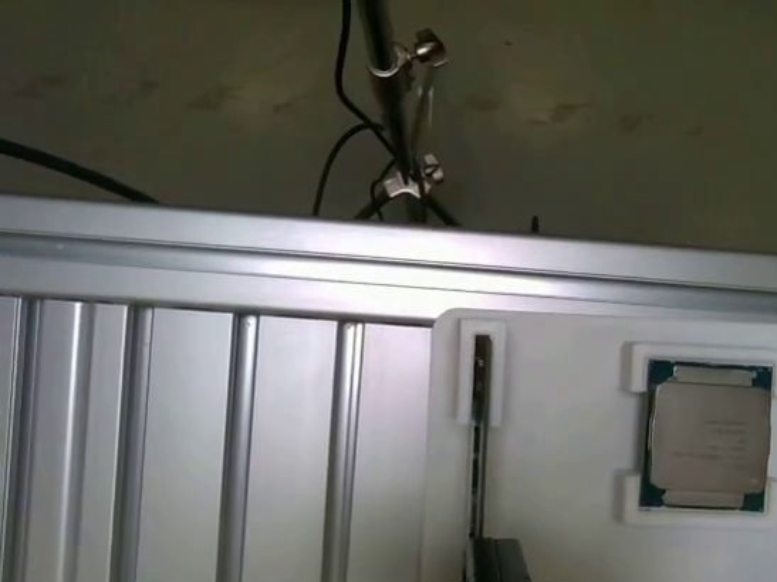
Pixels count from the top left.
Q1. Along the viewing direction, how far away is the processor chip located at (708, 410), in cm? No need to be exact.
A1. 19 centimetres

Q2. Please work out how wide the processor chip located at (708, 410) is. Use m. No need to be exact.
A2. 0.04 metres

